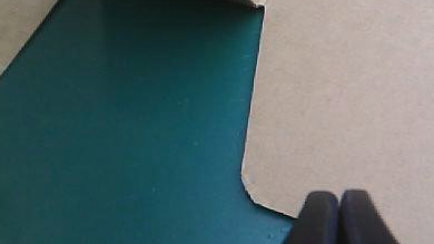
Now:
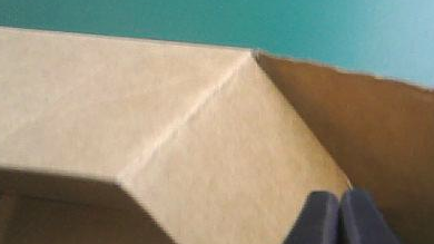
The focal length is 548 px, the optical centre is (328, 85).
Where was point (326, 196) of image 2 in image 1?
on the gripper
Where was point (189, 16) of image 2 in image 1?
out of view
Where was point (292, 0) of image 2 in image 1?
out of view
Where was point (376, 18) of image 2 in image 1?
out of view
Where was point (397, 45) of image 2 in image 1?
out of view
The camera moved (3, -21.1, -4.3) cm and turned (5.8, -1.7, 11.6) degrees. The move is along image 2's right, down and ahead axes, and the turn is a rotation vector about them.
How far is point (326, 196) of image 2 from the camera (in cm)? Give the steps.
In image 1: it moves with the camera, so can't triangulate
Estimated depth ≈ 11.3 cm
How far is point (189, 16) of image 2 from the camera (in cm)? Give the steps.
In image 1: out of view, so can't triangulate
Estimated depth ≈ 54.0 cm
